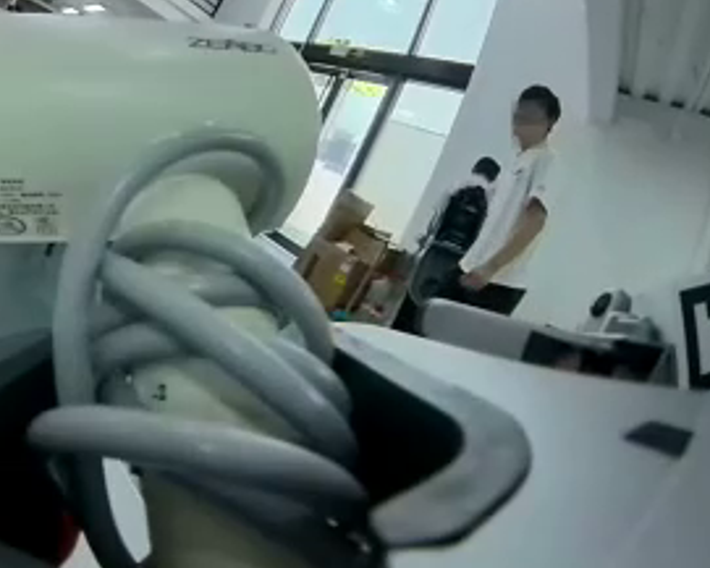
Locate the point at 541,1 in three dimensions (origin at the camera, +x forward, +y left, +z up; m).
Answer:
(3.328, -2.039, 2.468)

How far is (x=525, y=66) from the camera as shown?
3.426 metres

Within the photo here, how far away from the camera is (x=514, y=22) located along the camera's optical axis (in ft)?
11.310

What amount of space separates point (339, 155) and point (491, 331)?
4.696 metres

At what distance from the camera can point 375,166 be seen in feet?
14.705

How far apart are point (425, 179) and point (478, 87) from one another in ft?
3.485

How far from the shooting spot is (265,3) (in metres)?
4.853

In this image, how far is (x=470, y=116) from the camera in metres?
3.649

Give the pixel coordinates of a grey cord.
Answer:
(203, 370)

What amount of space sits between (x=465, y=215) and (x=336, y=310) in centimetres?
122.1

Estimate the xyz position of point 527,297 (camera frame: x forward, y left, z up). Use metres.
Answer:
(3.364, -1.353, -0.148)

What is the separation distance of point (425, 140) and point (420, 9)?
1.717 metres

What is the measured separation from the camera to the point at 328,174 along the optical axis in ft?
15.393

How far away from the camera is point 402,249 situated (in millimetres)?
3650

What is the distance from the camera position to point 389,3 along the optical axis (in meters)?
4.417

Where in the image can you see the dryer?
(124, 134)
